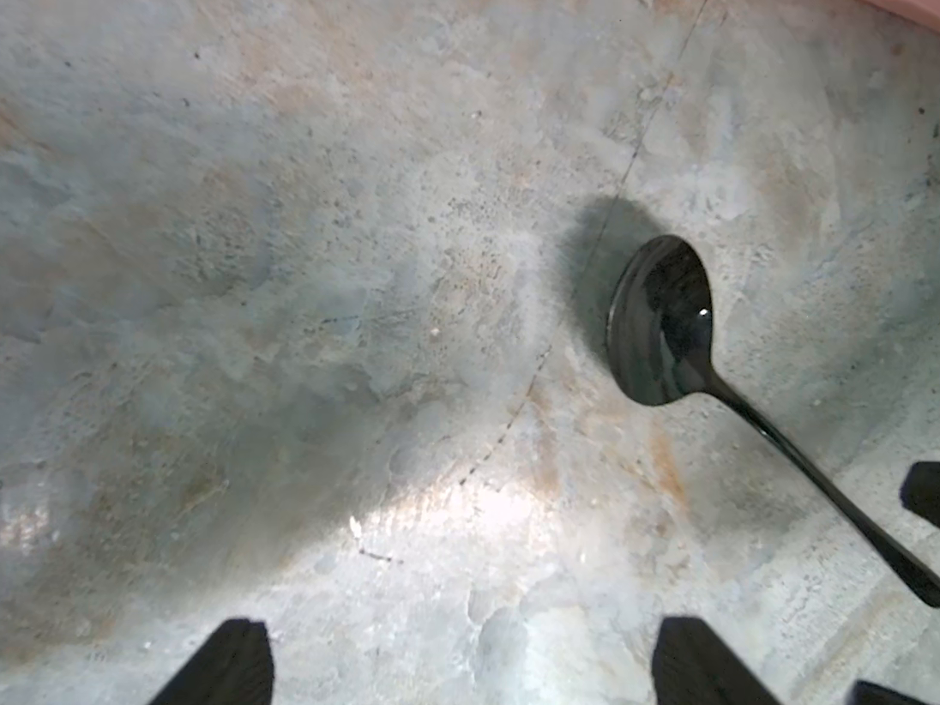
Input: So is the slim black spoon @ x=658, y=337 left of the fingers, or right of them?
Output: right
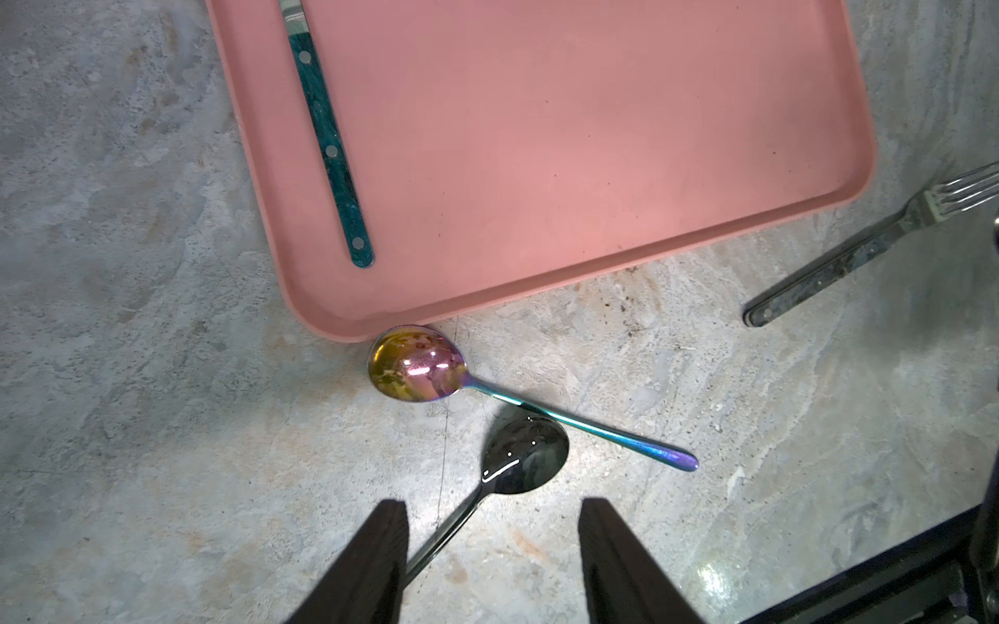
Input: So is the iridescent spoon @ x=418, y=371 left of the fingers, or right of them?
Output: left
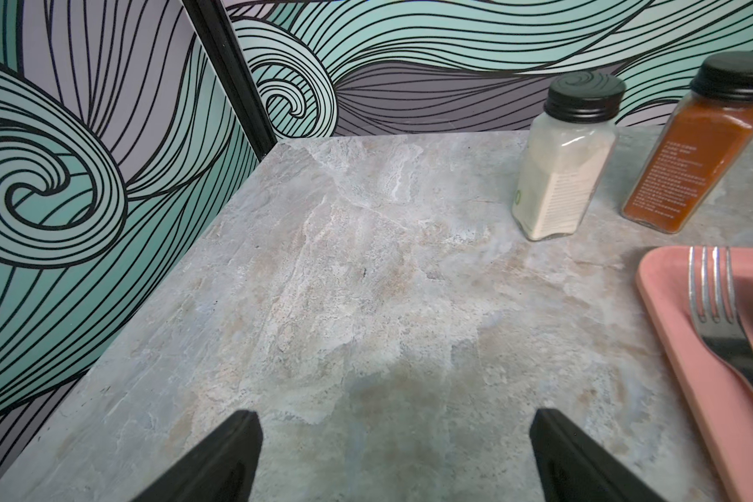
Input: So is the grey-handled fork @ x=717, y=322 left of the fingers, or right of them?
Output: right
